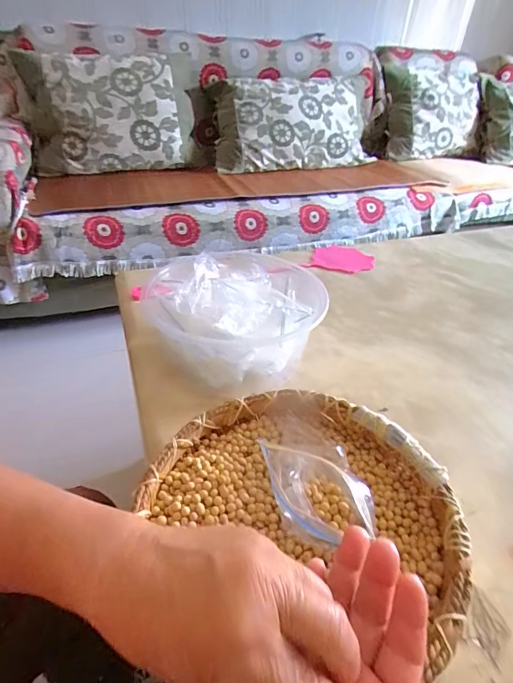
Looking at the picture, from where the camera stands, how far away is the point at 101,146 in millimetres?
1451

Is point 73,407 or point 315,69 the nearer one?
point 73,407

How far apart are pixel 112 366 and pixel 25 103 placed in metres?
1.043

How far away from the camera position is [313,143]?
1.620 metres

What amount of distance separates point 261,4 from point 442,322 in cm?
151.7

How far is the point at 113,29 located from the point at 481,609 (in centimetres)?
167.4

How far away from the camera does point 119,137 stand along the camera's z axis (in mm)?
1438

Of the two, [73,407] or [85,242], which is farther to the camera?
[73,407]

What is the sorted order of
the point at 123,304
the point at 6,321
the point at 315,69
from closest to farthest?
the point at 123,304 < the point at 6,321 < the point at 315,69

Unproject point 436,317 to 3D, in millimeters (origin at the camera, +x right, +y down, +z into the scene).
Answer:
(284, -39, 606)

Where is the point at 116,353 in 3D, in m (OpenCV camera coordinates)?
(-0.495, 0.043, 1.354)

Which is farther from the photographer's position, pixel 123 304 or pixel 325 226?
pixel 325 226

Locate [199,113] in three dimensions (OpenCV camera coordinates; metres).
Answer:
(-0.230, -0.926, 1.555)

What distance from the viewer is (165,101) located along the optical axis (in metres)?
1.503

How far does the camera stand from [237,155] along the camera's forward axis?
63.02 inches

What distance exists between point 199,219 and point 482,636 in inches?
48.72

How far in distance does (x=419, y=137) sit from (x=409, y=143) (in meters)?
0.047

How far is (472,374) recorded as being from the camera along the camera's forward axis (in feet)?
1.666

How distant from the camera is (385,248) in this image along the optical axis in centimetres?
88.3

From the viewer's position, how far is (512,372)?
51.6 centimetres

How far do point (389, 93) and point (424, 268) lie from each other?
4.770 feet

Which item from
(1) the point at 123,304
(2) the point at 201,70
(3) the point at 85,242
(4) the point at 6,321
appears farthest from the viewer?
(2) the point at 201,70

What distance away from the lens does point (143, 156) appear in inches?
59.96
